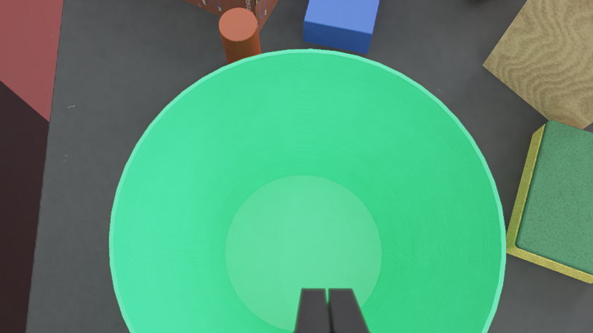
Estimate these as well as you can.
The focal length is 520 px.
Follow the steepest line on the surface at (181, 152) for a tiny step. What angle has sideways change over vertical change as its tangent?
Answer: 24°
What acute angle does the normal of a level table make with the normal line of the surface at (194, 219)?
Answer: 60°
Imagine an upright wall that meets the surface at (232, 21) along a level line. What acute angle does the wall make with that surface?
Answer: 90°
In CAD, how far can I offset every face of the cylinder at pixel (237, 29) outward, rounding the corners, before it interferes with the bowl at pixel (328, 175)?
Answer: 5 centimeters
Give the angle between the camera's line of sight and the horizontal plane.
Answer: 72°
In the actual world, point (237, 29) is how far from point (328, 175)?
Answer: 12 centimeters
